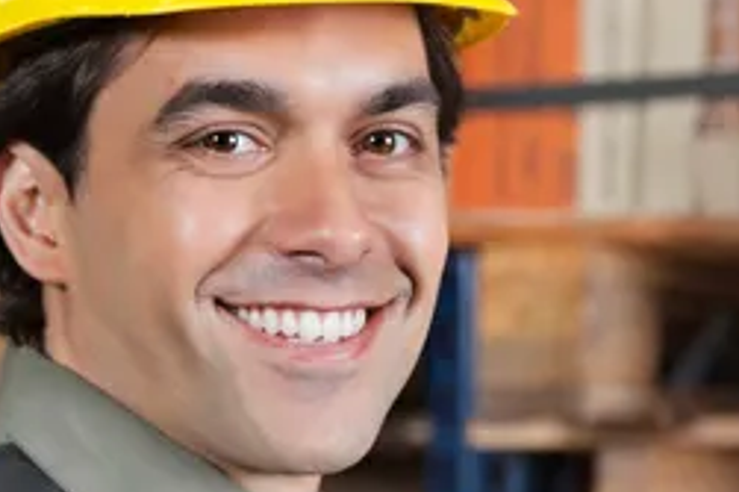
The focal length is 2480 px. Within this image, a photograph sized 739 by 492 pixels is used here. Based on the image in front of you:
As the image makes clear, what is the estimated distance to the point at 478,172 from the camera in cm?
343

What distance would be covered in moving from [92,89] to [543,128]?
4.60 ft

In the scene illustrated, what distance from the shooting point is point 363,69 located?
205 centimetres

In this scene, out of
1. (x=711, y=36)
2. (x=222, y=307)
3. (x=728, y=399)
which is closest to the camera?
(x=222, y=307)

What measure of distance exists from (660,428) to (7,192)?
1412 mm

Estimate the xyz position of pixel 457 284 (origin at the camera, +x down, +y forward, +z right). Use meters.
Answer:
(0.05, 3.48, 0.12)

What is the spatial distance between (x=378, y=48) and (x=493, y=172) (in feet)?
4.44

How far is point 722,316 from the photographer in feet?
13.6

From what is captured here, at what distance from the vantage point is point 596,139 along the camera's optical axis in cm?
338

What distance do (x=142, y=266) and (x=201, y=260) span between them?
0.06 metres

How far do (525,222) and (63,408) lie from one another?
4.78ft

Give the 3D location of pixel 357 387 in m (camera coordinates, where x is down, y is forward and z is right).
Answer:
(0.12, 2.08, -0.01)

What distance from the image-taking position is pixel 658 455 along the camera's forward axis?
3365 millimetres

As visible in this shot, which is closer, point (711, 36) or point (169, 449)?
point (169, 449)

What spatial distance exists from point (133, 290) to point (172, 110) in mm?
150

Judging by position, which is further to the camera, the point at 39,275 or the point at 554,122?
the point at 554,122

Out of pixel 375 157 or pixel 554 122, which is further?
pixel 554 122

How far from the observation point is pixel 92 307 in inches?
81.7

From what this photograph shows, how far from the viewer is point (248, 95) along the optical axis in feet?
6.57

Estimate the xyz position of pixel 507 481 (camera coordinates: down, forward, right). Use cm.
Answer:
(33, 344, 19)

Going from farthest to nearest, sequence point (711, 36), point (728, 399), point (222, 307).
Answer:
point (728, 399) → point (711, 36) → point (222, 307)

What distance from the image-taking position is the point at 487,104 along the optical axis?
11.3 feet

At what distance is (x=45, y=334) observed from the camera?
7.24 feet
